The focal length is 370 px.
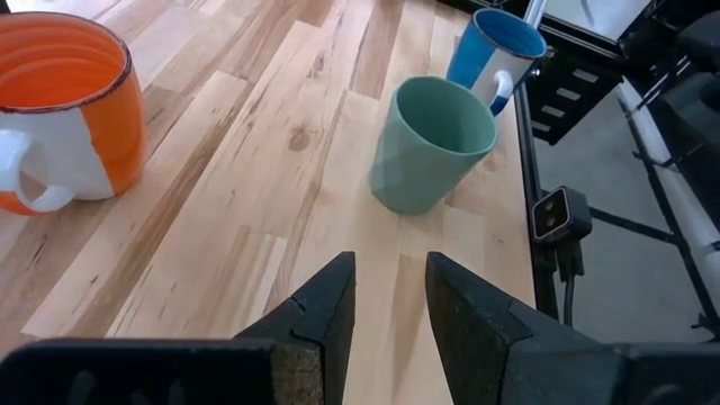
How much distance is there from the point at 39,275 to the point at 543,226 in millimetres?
405

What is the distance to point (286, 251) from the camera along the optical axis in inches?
11.47

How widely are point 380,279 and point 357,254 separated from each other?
0.028 m

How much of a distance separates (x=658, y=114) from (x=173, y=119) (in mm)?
2980

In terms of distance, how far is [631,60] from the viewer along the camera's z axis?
648 mm

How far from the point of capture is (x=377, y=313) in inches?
11.18

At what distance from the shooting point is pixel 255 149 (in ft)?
1.114

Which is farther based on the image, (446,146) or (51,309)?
(446,146)

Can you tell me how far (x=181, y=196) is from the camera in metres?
0.293

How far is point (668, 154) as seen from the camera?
224.3 centimetres

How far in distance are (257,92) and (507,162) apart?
0.962 feet

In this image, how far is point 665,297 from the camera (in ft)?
5.259

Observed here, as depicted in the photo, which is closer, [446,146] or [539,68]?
[446,146]

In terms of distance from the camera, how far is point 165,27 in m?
0.397

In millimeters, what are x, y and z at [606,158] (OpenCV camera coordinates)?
(1414, -275, 2090)

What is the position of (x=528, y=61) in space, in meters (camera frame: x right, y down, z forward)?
(0.170, -0.148, 0.371)

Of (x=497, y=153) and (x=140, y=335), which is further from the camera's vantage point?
(x=497, y=153)

